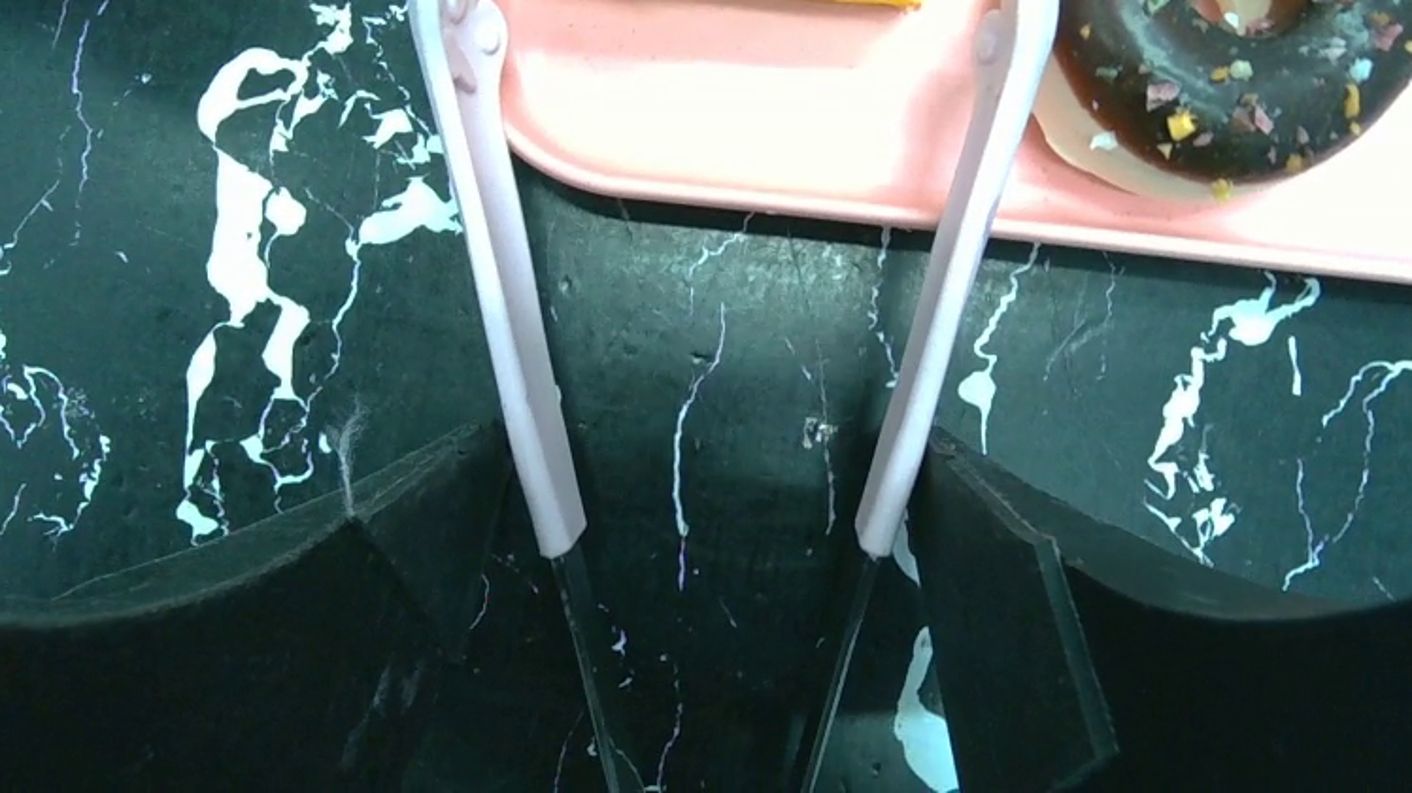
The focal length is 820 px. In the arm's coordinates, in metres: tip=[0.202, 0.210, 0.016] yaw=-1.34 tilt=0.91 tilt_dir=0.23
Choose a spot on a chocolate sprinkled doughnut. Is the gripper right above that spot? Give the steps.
Chocolate sprinkled doughnut: at (1231, 104)
Spot straight below the gripper: (699, 442)
Error right in the picture: about 0.083 m
Error up in the picture: about 0.053 m
Picture right, in the arm's axes = (cos(yaw), sin(yaw)) = (cos(-1.34), sin(-1.34)) = (0.229, -0.973)
Picture up, in the arm's axes = (-sin(yaw), cos(yaw)) = (0.973, 0.229)
Move = error right * picture right + error up * picture up = 0.083 * (0.229, -0.973) + 0.053 * (0.973, 0.229) = (0.071, -0.069) m
Goal = tip + move = (0.202, 0.210) + (0.071, -0.069) = (0.273, 0.141) m
Length of the move = sqrt(0.071^2 + (-0.069)^2) = 0.099 m
Lined up (within 0.02 m)? 0.099 >= 0.02, so no
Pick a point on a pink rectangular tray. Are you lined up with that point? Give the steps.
Pink rectangular tray: at (688, 99)
Spot straight below the gripper: (699, 442)
Error right in the picture: about -0.001 m
Error up in the picture: about 0.064 m
Picture right, in the arm's axes = (cos(yaw), sin(yaw)) = (cos(-1.34), sin(-1.34)) = (0.229, -0.973)
Picture up, in the arm's axes = (-sin(yaw), cos(yaw)) = (0.973, 0.229)
Move = error right * picture right + error up * picture up = -0.001 * (0.229, -0.973) + 0.064 * (0.973, 0.229) = (0.062, 0.016) m
Goal = tip + move = (0.202, 0.210) + (0.062, 0.016) = (0.264, 0.226) m
Length of the move = sqrt(0.062^2 + 0.016^2) = 0.064 m
Lined up (within 0.02 m)? 0.064 >= 0.02, so no
